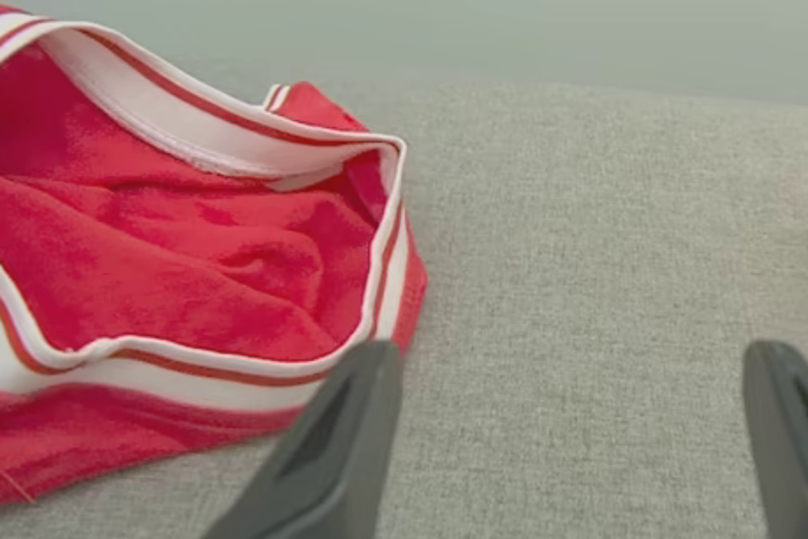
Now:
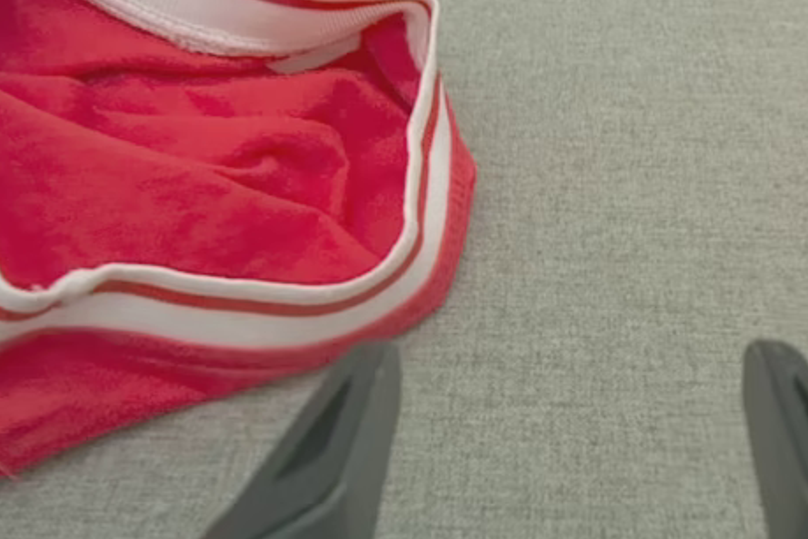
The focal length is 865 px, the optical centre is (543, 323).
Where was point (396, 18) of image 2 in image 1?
[372, 154]
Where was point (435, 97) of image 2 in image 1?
[397, 219]
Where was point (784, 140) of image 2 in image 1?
[686, 268]
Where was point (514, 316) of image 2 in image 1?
[447, 398]
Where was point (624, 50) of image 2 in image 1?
[564, 186]
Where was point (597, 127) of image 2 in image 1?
[533, 250]
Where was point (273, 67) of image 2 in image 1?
[269, 187]
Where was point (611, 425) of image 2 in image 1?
[515, 488]
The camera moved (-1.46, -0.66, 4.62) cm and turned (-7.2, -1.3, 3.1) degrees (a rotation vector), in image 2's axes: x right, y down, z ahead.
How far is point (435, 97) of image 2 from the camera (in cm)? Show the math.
Same point in image 1: (397, 219)
Lens distortion: small
With the camera's turn undone = (397, 219) rotated by (7.2, 1.3, -3.1) degrees = (406, 115)
Parallax in x = 406 - 435 = -29 px
Pixels from centre = 406 - 543 = -137 px
Depth = (focal length * move right - pixels from centre * move ahead) / parallax = (865 * (-1.46) - (-137) * 4.62) / (-29) = (-1262.9 - (-632.94)) / (-29) = -629.96 / (-29) = 21.7 cm
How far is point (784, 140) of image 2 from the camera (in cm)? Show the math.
Same point in image 1: (686, 268)
Lens distortion: small
With the camera's turn undone = (686, 268) rotated by (7.2, 1.3, -3.1) degrees = (703, 149)
Parallax in x = 703 - 784 = -81 px
Pixels from centre = 703 - 543 = 160 px
Depth = (focal length * move right - pixels from centre * move ahead) / parallax = (865 * (-1.46) - 160 * 4.62) / (-81) = (-1262.9 - 739.2) / (-81) = -2002.1 / (-81) = 24.7 cm
